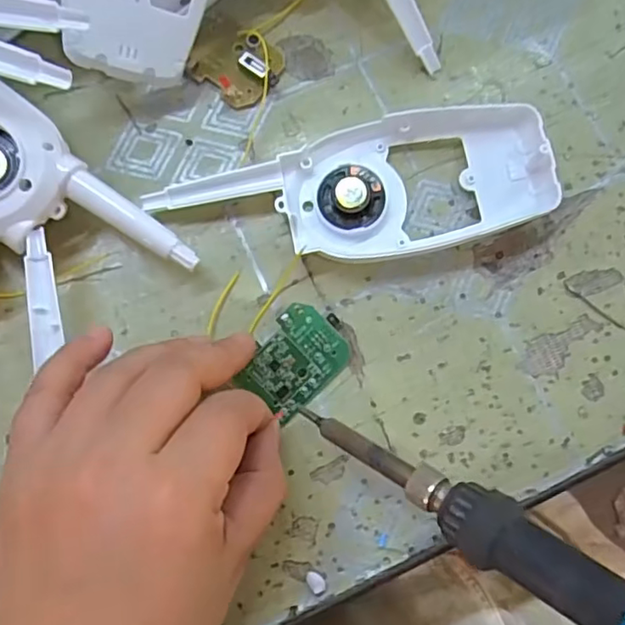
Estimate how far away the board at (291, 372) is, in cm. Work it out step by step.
Endpoints: (330, 323), (264, 402)
Actual span ≈ 4.1 cm
Apparent span = √((330 - 264)² + (402 - 323)²) = 103 px
Focal length ≈ 600 px
Distance from the camera = focal length · actual span / apparent span = 600 · 4.1 / 103 = 23.9 cm
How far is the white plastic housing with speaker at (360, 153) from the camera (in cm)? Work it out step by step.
Endpoints: (142, 208), (543, 121)
Actual span ≈ 17.2 cm
Apparent span = √((543 - 142)² + (208 - 121)²) = 410 px
Distance from the camera = focal length · actual span / apparent span = 600 · 17.2 / 410 = 25.2 cm
